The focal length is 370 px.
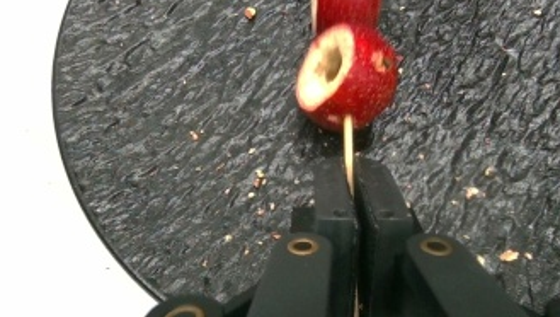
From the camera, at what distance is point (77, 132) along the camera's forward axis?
0.382 feet

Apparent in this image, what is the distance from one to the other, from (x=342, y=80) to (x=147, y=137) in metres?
0.066

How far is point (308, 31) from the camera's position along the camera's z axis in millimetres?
139

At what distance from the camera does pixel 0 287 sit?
0.407ft

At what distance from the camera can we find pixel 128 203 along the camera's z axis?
0.109 m

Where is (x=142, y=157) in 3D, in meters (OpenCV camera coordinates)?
(-0.042, 0.000, 0.117)

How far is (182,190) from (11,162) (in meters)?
0.072

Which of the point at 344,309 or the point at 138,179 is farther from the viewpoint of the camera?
the point at 138,179

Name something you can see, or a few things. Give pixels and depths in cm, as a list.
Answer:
- wooden skewer (349, 145): 9.5 cm

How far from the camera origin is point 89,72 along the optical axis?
0.125 metres

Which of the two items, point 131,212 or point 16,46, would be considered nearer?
point 131,212

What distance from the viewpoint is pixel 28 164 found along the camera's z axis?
5.46 inches

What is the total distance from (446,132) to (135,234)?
0.333 feet

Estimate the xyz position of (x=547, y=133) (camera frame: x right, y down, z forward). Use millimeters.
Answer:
(88, -8, 114)

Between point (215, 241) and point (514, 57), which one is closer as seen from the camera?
point (215, 241)

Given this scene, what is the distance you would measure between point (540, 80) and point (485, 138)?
0.031 meters

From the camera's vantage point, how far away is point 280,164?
11.9 centimetres

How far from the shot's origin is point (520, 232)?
0.101 m
